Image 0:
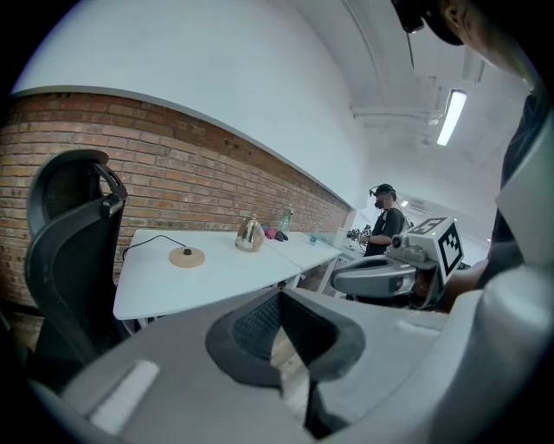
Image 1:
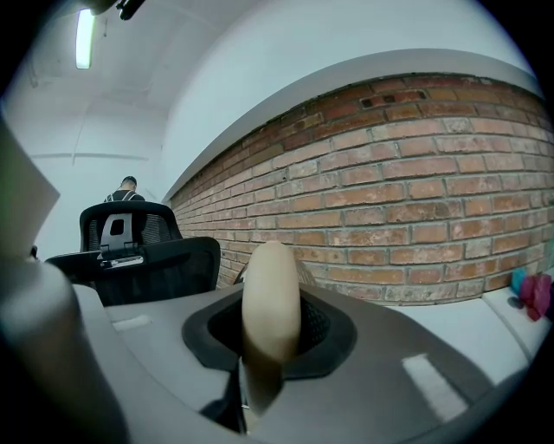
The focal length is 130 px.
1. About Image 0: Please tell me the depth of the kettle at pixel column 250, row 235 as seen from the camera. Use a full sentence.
The range from the camera to the kettle at pixel column 250, row 235 is 77.0 centimetres.
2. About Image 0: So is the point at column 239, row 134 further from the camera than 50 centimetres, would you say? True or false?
true
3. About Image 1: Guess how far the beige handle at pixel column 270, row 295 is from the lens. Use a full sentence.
The distance between the lens and the beige handle at pixel column 270, row 295 is 7.0 centimetres.
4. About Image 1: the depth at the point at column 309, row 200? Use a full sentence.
In camera coordinates, the point at column 309, row 200 has a depth of 43.7 centimetres.
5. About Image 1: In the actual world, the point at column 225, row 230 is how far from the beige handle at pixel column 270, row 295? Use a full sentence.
Measured point to point, the point at column 225, row 230 and the beige handle at pixel column 270, row 295 are 74.4 centimetres apart.
